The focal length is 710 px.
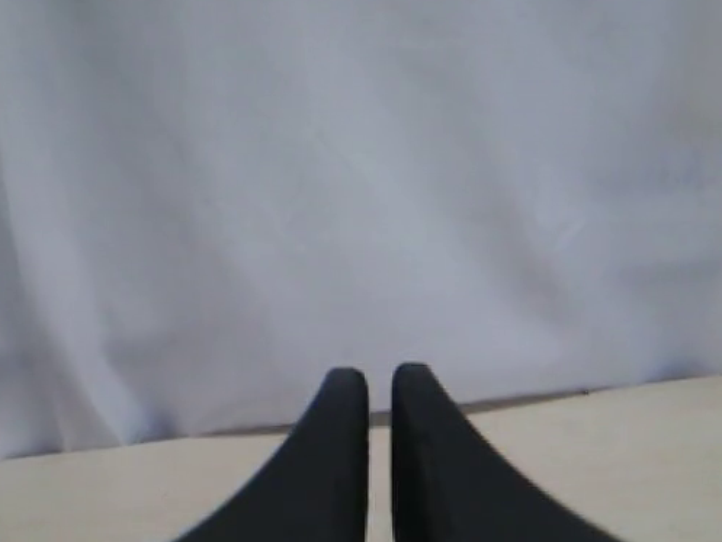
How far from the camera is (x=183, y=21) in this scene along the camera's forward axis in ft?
2.158

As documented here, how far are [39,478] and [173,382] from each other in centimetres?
16.3

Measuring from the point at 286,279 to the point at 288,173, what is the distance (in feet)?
0.349

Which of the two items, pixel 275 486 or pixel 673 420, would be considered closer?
pixel 275 486

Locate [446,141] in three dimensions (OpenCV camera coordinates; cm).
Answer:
(8.0, -12.2, 67.0)

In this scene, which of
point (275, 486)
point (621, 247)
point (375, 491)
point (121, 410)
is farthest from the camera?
point (121, 410)

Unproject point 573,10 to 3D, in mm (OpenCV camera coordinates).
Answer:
(189, -232, 639)

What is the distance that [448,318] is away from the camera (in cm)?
71.4

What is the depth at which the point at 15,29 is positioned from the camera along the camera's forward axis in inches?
26.72

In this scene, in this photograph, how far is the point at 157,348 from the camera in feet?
2.483

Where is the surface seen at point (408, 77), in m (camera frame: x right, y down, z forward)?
(0.044, -0.178, 0.656)

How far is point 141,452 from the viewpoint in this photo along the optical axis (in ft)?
2.519

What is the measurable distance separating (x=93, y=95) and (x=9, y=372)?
0.320 metres

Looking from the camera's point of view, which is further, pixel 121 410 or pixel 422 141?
pixel 121 410

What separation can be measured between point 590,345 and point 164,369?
44.0 centimetres

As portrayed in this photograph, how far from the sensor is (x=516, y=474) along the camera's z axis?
83mm

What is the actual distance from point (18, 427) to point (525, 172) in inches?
23.97

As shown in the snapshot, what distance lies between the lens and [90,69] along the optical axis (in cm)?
68.1

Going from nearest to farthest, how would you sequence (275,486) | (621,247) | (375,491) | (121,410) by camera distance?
(275,486) → (375,491) → (621,247) → (121,410)

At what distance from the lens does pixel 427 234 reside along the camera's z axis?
0.696 meters

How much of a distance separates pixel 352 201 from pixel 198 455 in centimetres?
30.6

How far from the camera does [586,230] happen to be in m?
0.691
